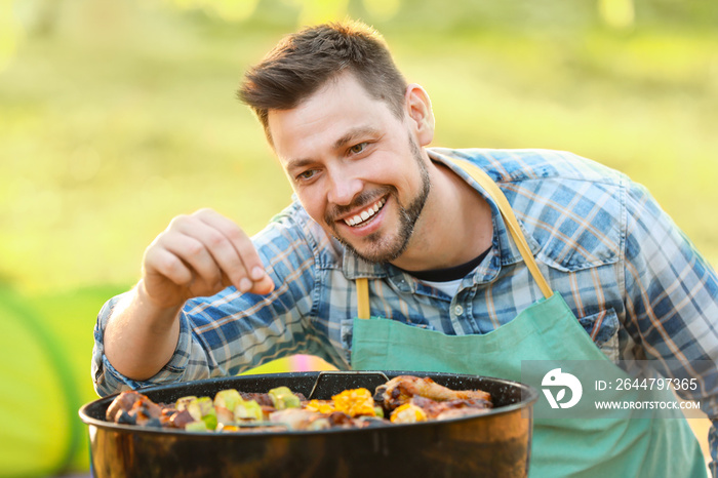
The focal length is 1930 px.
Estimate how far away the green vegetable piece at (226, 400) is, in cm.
174.1
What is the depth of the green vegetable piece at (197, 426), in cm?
167.6
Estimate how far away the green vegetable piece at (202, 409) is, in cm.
171.4
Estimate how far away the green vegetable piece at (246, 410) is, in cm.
172.0
